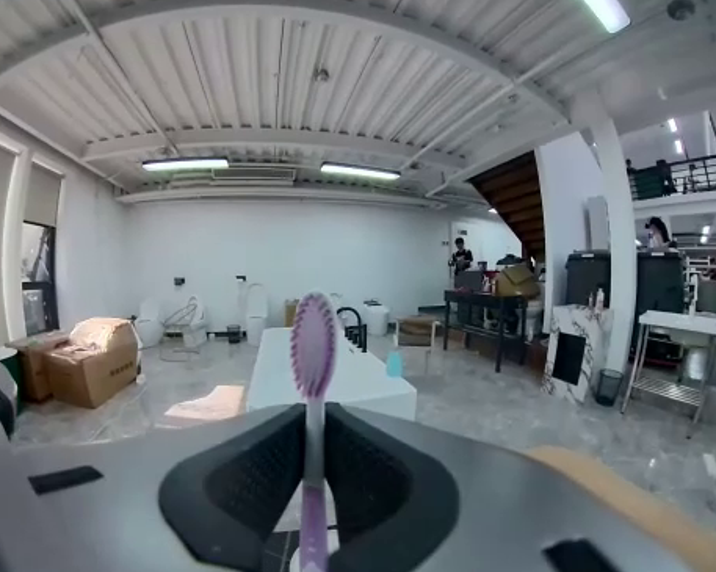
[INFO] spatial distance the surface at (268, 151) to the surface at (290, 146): 0.6 meters
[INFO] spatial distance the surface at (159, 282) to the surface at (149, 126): 2.7 meters
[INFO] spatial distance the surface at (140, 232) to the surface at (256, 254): 2.3 meters
